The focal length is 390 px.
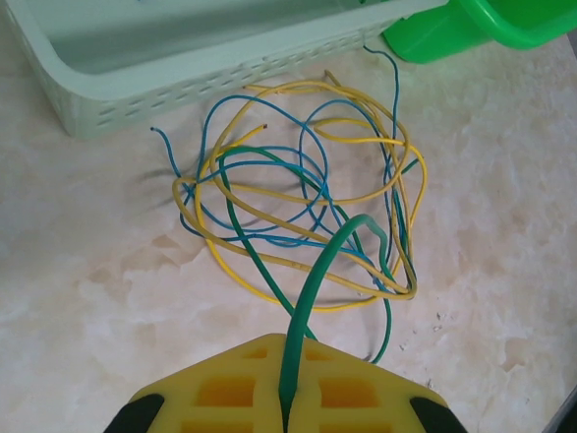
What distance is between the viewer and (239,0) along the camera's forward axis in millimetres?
267

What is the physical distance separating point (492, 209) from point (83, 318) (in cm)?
35.3

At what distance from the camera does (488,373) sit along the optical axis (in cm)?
32.5

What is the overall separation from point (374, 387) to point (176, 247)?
170 mm

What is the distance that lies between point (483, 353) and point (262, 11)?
32.4 cm

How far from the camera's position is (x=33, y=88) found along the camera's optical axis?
0.197 meters

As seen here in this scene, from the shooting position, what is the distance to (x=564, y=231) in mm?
427

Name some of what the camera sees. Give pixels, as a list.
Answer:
- green cable (305,299)

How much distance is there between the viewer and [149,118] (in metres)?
0.225

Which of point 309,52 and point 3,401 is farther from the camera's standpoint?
point 309,52

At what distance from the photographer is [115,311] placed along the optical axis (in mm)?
198

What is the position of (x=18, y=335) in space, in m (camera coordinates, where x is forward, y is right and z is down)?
(0.176, -0.126, 0.055)

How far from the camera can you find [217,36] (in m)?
0.253

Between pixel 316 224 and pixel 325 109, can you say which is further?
pixel 325 109

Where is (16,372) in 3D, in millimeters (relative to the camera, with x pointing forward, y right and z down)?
(174, -124, 71)

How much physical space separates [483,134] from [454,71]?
0.068 meters

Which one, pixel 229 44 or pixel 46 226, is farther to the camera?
pixel 46 226

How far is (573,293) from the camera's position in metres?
0.412
